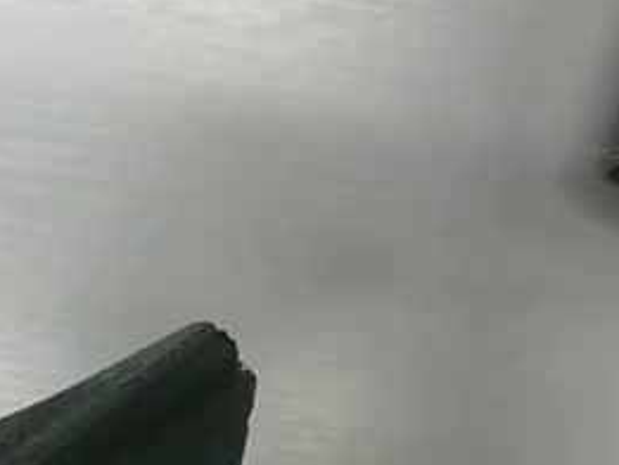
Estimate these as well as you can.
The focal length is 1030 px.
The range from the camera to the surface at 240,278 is 10in.
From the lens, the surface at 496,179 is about 10in away.
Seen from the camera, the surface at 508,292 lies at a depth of 10in.
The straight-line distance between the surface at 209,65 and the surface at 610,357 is 5in.
